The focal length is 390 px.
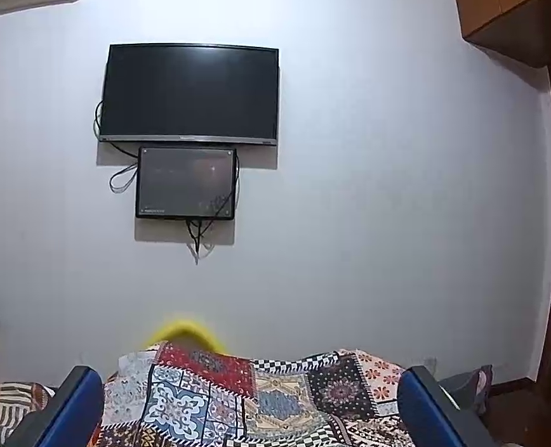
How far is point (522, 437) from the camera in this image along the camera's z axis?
1.457 metres

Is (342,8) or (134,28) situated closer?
(134,28)

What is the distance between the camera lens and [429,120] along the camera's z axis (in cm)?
178.7

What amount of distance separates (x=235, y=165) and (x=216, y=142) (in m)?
0.119

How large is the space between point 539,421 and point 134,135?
246.1 cm

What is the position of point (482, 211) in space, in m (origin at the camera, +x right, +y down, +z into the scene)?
(1.090, -0.086, 1.849)

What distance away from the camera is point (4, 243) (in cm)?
140.6

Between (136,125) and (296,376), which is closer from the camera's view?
(296,376)

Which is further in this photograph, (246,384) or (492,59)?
(492,59)

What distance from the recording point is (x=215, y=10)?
1.590 metres

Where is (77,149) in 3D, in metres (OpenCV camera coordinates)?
(-0.827, -0.332, 1.478)

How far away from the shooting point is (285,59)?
5.417 feet

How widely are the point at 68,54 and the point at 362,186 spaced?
1.461 meters

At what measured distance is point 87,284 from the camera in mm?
1486

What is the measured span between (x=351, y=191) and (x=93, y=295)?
1.202m

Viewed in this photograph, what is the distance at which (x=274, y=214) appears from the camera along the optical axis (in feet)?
5.377

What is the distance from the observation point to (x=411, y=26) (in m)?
1.780
